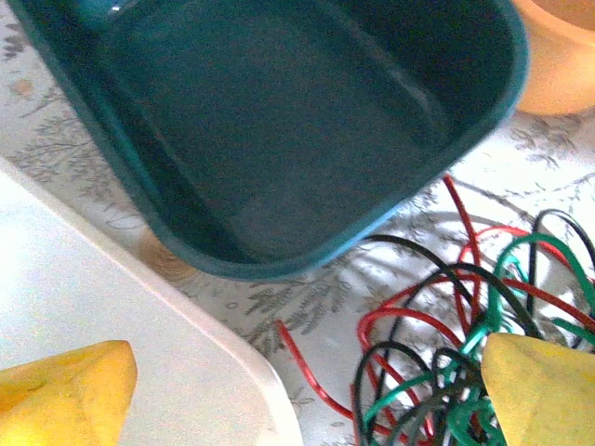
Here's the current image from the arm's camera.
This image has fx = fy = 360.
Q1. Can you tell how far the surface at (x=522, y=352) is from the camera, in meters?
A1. It's 0.077 meters away.

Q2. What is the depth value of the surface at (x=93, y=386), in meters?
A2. I'd estimate 0.078 meters.

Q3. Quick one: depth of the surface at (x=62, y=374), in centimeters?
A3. Approximately 7.3 centimeters.

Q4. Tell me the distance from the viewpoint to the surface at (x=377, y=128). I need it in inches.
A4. The surface at (x=377, y=128) sits about 7.9 inches away.

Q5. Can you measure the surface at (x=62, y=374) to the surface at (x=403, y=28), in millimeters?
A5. roughly 203 millimeters

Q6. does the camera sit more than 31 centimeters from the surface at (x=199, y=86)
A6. no

